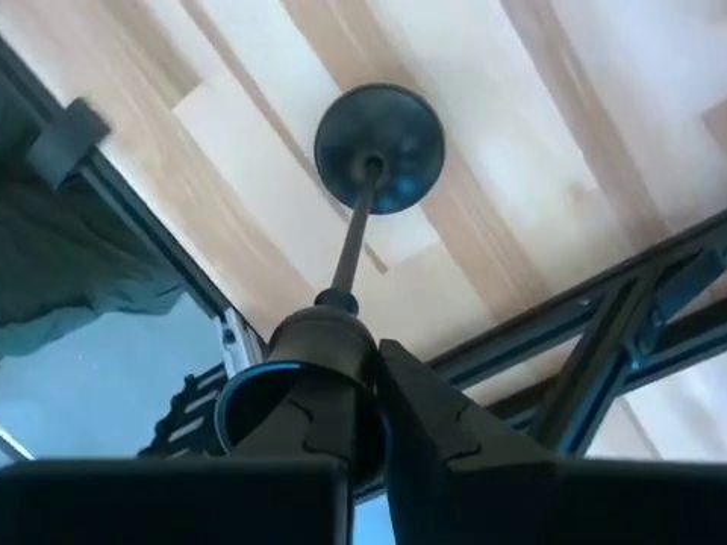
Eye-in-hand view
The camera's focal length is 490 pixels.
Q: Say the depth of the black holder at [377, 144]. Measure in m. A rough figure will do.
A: 0.23
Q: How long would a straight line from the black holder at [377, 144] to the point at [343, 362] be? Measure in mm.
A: 158
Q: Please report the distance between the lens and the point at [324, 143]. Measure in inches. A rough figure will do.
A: 9
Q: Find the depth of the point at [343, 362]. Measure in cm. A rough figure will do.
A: 9
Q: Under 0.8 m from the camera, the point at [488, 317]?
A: Yes.
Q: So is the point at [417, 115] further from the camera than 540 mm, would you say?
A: No.
